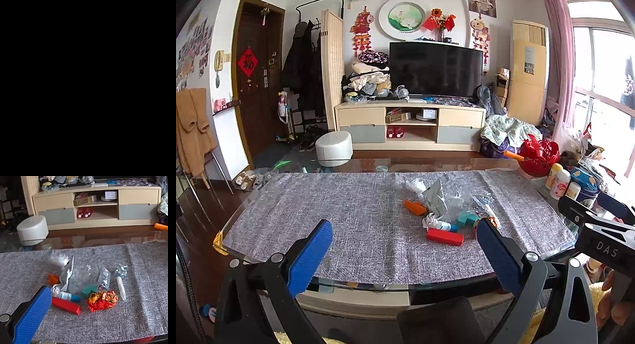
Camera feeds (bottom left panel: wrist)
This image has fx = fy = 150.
Quick one: depth of the red box seen at (66, 305), in metres?
Answer: 0.36
Tell me the distance from the camera to point (34, 236). In metres, please.
Answer: 1.41
How far does point (113, 221) lie from the point of view of this shot, in metres?
Answer: 1.66
Determine the distance from point (34, 236) to the red box seen at (66, 305). In metres, please.
Answer: 1.19
Is the distance from the camera to point (40, 261) smaller than the distance from the camera to point (77, 239)? (yes/no)
Answer: yes
